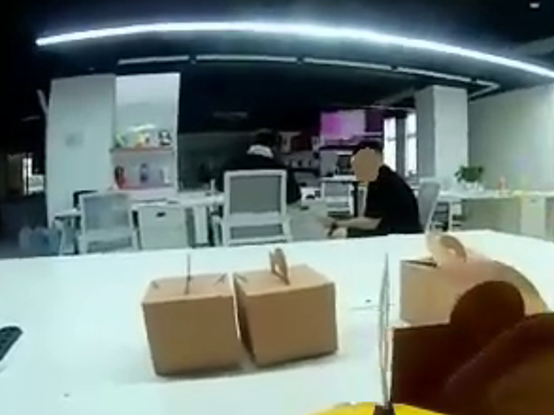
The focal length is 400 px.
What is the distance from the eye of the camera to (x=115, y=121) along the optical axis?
3878 mm

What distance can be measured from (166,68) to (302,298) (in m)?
5.176

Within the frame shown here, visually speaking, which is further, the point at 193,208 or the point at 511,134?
the point at 511,134

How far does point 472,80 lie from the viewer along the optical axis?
5.208m

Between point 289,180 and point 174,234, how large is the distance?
1048mm

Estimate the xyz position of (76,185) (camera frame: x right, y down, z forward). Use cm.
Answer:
(-271.2, -30.4, 484.4)

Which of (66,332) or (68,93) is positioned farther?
(68,93)

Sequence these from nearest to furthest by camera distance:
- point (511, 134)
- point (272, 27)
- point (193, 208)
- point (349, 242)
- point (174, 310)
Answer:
point (174, 310)
point (349, 242)
point (193, 208)
point (272, 27)
point (511, 134)

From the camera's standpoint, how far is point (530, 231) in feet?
11.802

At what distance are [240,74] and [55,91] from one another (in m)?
2.670

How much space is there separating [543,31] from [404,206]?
9.288 feet

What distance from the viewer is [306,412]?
31.3 cm

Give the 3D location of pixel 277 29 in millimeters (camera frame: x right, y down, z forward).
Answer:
(-64, -1811, 3812)

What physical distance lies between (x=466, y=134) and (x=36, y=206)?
6493 mm

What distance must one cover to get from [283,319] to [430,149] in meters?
5.740

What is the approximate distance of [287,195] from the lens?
2.919 m

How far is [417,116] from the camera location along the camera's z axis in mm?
5848

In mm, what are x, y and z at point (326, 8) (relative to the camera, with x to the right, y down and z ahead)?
(378, -1850, 3375)

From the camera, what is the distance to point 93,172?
15.956 ft

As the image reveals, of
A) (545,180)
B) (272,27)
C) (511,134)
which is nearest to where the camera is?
(272,27)

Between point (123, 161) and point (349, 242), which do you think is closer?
point (349, 242)

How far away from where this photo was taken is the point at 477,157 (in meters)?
5.773

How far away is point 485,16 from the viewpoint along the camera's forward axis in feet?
10.453
